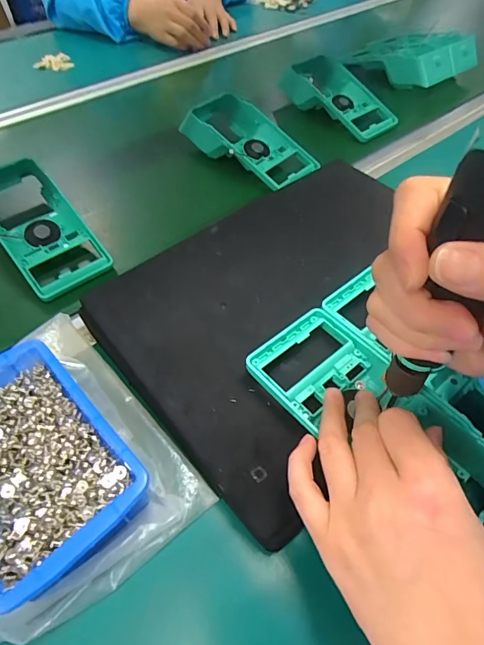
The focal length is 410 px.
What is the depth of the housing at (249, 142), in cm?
53.0
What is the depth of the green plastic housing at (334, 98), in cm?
61.6
